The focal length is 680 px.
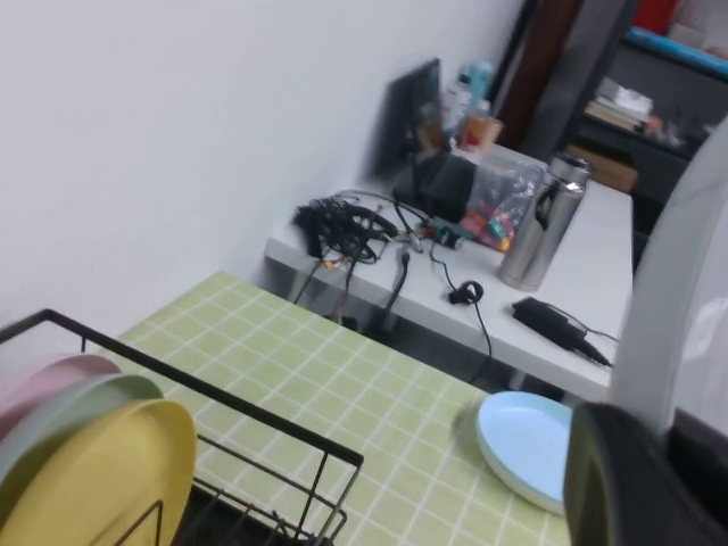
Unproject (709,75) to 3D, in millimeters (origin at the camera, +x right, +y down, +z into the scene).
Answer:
(1210, -717, 2398)

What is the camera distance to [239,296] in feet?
3.141

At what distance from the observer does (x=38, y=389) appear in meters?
0.392

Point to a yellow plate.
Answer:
(102,478)

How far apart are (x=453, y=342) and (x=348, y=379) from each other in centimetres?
25.4

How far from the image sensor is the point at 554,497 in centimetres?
71.8

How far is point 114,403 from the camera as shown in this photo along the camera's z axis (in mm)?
438

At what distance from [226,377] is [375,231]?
1.448 ft

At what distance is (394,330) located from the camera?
1.087 m

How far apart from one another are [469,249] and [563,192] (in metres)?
0.245

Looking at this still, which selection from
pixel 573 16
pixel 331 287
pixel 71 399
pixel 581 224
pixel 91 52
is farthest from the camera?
pixel 573 16

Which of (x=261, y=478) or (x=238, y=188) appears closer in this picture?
(x=261, y=478)

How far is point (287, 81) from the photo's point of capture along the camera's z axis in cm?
90.9

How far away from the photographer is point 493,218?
1303mm

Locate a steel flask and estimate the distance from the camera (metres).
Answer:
(546, 223), 1.093 metres

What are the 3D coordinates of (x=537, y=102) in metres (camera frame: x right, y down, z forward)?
(0.560, -0.566, 2.178)

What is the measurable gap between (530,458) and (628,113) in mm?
1951

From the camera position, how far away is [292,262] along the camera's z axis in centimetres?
108.2

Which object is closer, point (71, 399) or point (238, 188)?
point (71, 399)
